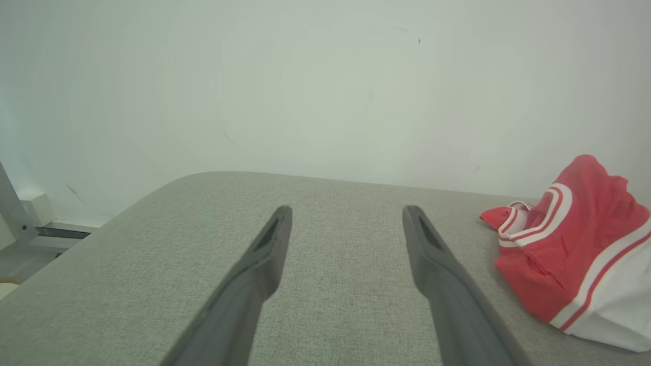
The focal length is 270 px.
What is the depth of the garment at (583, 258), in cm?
23.3
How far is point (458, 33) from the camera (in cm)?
51.8
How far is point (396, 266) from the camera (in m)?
0.284
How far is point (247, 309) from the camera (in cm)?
7.0
